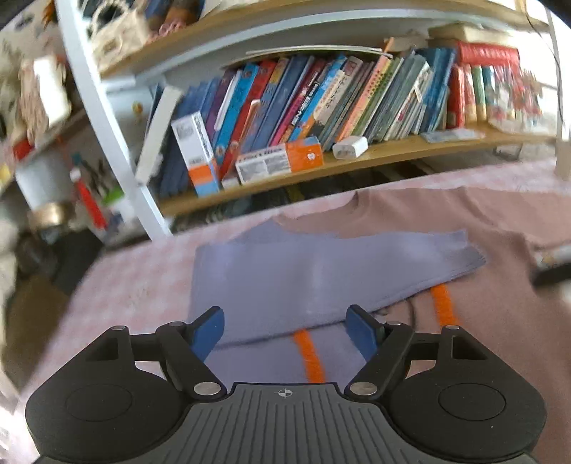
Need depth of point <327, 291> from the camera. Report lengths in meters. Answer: Somewhere near 0.250 meters.
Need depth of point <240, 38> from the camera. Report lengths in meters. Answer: Somewhere near 0.367 meters.
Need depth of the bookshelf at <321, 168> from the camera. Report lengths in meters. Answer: Somewhere near 0.421 meters.
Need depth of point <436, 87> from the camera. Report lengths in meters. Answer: Somewhere near 0.386 meters.
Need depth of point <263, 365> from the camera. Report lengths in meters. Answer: Somewhere near 0.207 meters.
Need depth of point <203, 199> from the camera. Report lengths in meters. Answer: Somewhere near 0.447 meters.
